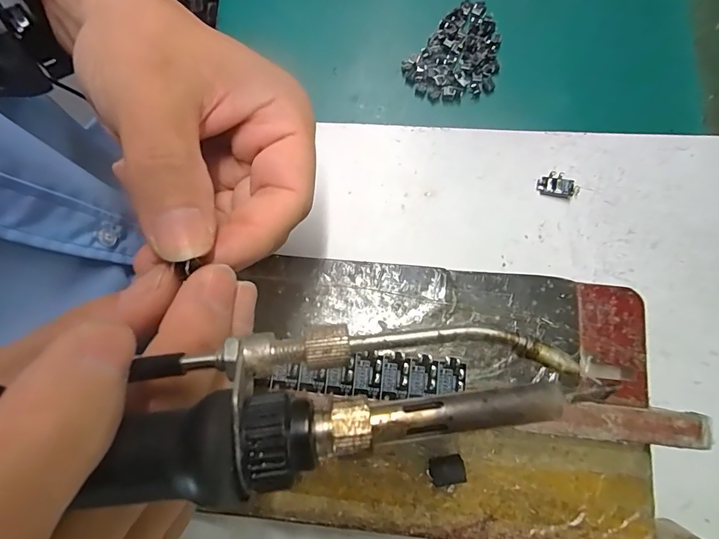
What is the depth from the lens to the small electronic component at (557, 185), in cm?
23.6
